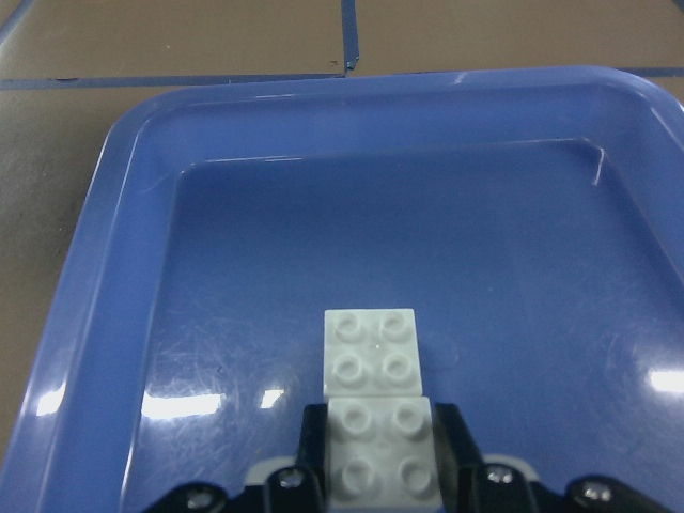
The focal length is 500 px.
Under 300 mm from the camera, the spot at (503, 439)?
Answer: Yes
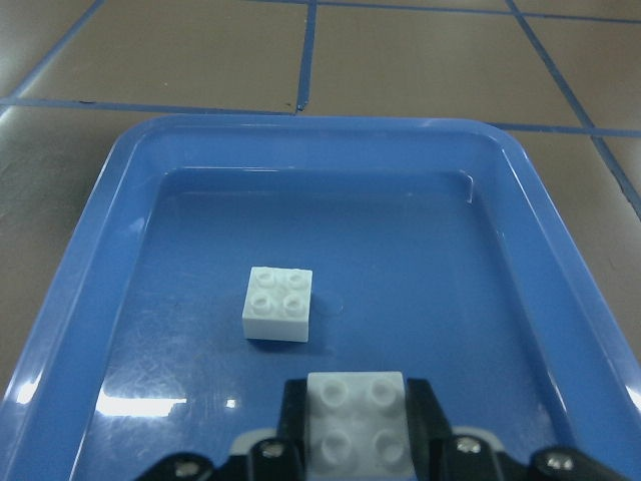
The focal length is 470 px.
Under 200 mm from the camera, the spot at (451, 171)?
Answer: No
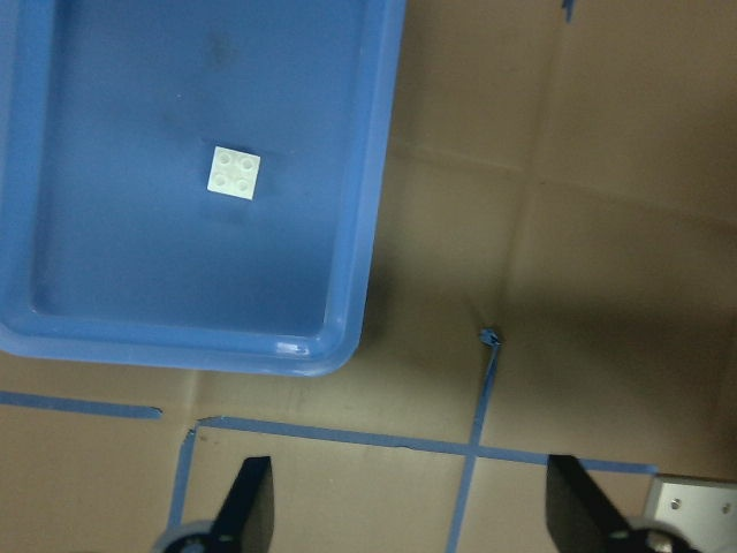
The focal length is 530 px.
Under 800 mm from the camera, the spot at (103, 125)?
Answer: Yes
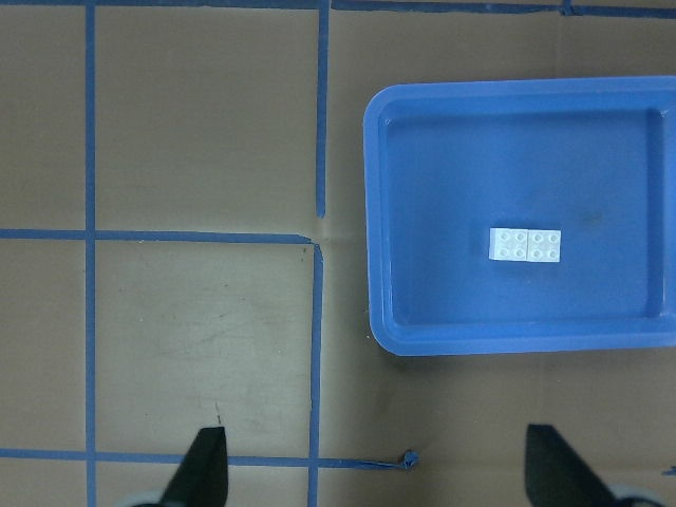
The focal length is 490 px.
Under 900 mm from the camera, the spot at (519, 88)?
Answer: Yes
